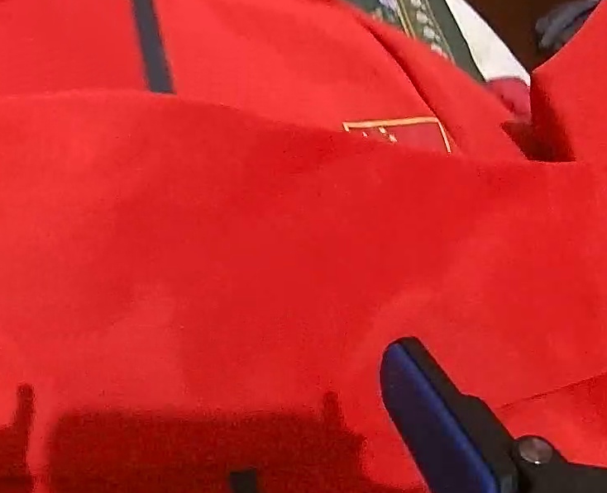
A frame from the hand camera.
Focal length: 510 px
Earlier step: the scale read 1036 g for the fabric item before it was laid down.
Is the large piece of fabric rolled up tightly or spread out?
Spread out
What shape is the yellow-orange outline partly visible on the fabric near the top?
Rectangular
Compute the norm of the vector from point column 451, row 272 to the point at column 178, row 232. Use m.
Close to 0.117 metres.
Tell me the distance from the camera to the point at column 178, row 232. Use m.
Its depth is about 0.186 metres.
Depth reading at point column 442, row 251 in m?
Looks like 0.216 metres.
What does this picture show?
A close view of red fabric spread across most of the frame, with a black and blue gripper finger reaching in from the lower right.
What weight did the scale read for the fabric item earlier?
1036 g
